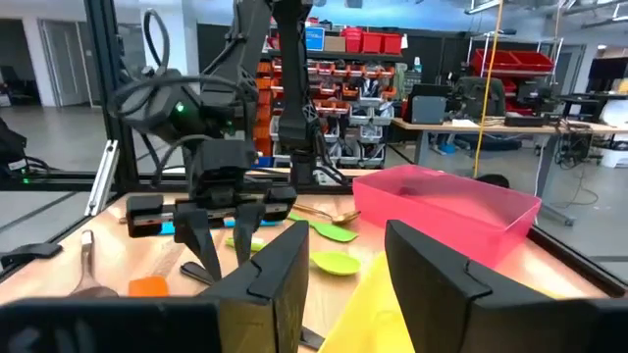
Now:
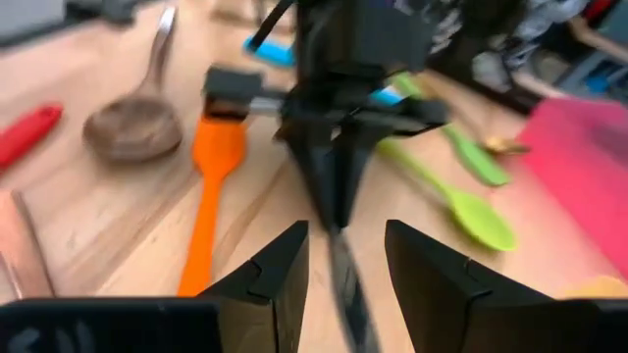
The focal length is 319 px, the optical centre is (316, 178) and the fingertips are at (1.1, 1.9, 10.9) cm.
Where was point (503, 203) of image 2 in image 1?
[355, 249]
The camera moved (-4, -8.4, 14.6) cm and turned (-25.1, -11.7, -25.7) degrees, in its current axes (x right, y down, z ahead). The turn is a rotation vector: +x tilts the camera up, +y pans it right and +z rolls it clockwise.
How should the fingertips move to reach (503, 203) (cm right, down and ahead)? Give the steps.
Match in image 1: (355, 249)
Lens distortion: small
Corrected for the turn = (355, 249) rotated by (25.1, 11.7, 25.7) degrees = (417, 137)
Shift in x = 417 - 503 = -86 px
Pixels from centre = 417 - 316 = 101 px
Depth = (focal length × move right - pixels from centre × move ahead) / shift = (319 × (-4) - 101 × 14.6) / (-86) = (-1276 - 1474.6) / (-86) = -2750.6 / (-86) = 32.0 cm
Right of the camera ≈ 19.0 cm
Down from the camera ≈ 2.6 cm
From the fingertips = (right, down, depth) - fingertips = (19.0, 2.6, 32.0) - (1.1, 1.9, 10.9) = (17.9, 0.7, 21.1) cm
Between the fingers? no
